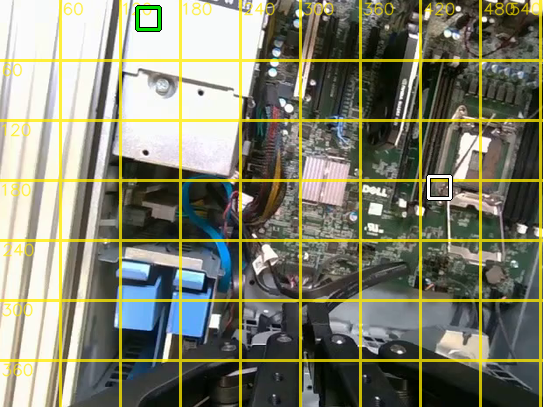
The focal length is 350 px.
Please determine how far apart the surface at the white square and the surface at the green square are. 30.1 centimetres
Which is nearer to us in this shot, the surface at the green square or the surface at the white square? The surface at the green square is nearer the lens.
